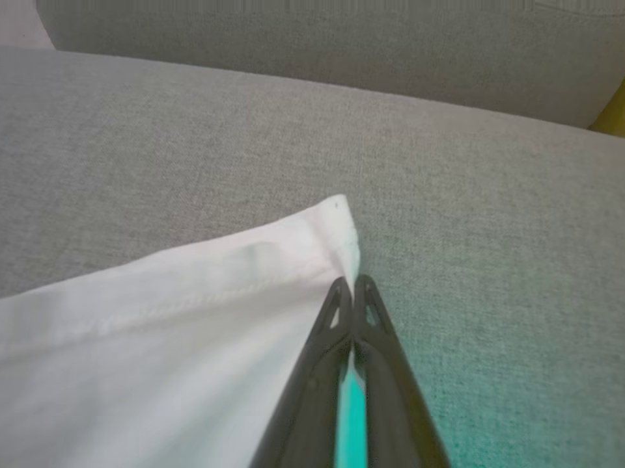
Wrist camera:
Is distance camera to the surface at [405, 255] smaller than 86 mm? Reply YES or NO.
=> NO
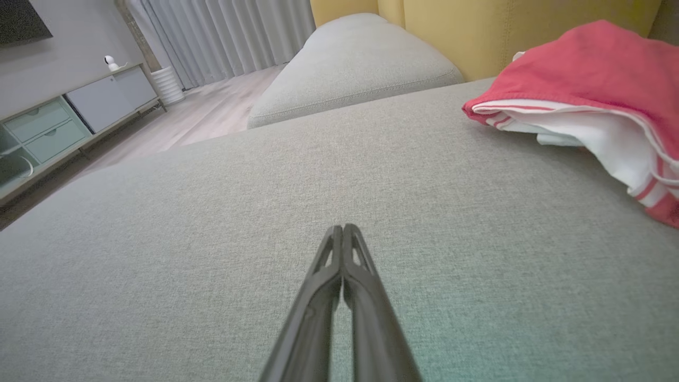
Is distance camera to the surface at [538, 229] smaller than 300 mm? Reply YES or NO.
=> YES
